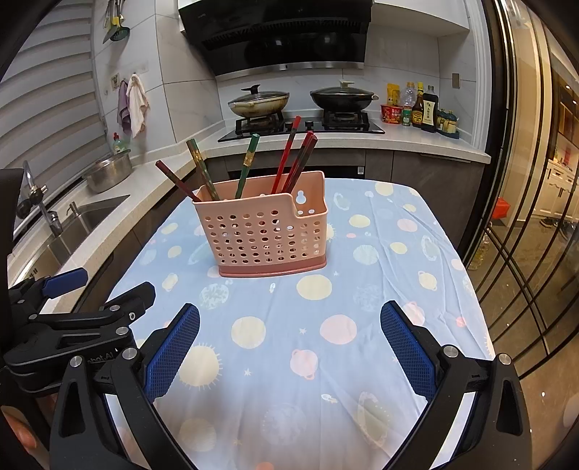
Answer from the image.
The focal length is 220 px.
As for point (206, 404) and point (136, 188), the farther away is point (136, 188).
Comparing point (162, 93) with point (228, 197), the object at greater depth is point (162, 93).
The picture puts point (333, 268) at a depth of 368 mm.
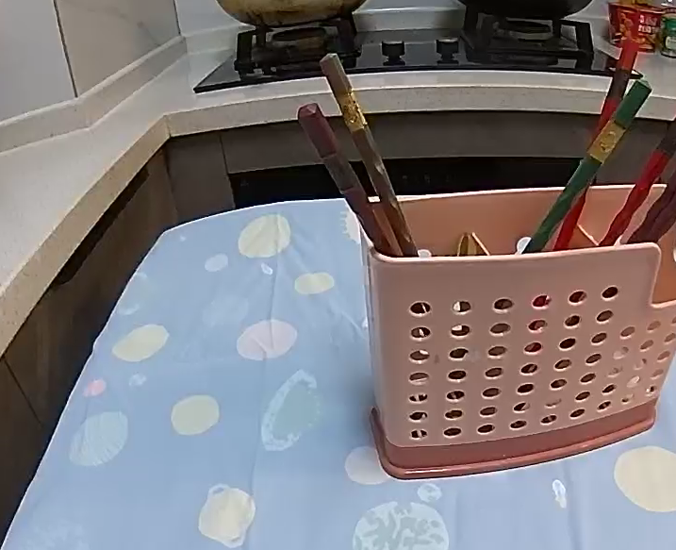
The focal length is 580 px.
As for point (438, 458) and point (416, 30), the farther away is point (416, 30).
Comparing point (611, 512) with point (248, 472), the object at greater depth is point (248, 472).
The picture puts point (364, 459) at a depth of 332 mm.
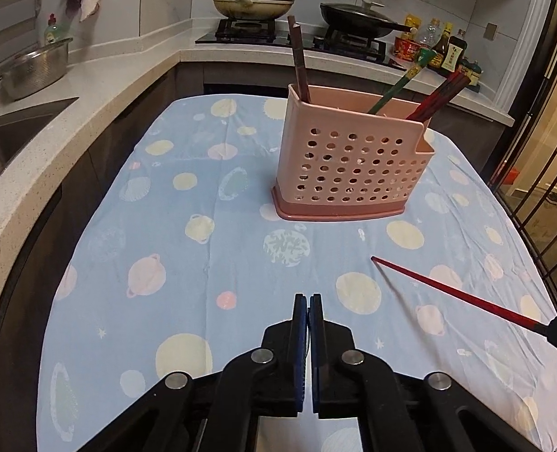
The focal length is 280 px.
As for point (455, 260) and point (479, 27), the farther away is point (479, 27).
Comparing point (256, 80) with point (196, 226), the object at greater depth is point (256, 80).
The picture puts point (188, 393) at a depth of 64 mm.
